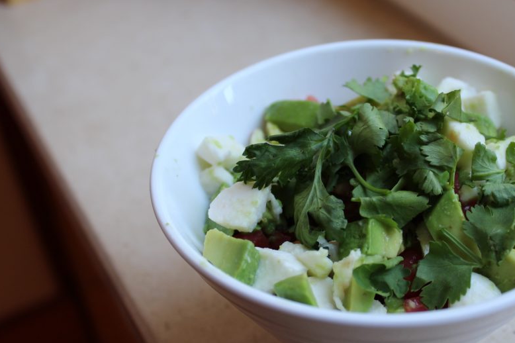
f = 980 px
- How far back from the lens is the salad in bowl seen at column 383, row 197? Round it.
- 13 in
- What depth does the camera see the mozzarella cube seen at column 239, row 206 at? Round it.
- 13 in
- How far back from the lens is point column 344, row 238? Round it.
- 13 in
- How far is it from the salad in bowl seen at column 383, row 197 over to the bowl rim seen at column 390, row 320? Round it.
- 2 in
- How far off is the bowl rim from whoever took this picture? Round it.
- 11 in
